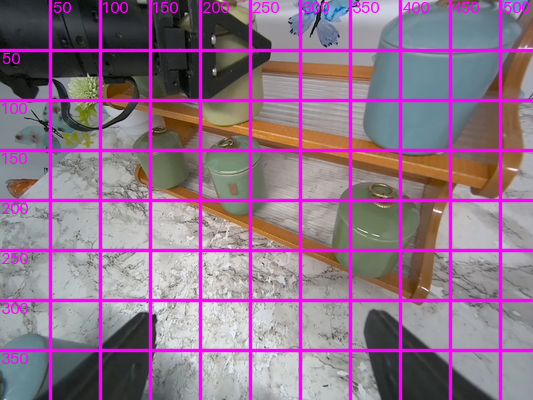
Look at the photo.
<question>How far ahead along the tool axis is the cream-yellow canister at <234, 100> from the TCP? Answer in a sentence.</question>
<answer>To be level with the cream-yellow canister at <234, 100>, the gripper must still advance 19.4 centimetres.</answer>
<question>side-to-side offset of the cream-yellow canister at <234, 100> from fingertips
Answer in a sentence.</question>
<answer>The off-center distance of the cream-yellow canister at <234, 100> from the gripper centerline is 2.8 centimetres to the left.</answer>
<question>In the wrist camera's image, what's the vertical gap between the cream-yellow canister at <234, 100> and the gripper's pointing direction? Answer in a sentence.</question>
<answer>In gripper coordinates, the vertical delta from the gripper's pointing axis to the cream-yellow canister at <234, 100> is 6.9 centimetres up.</answer>
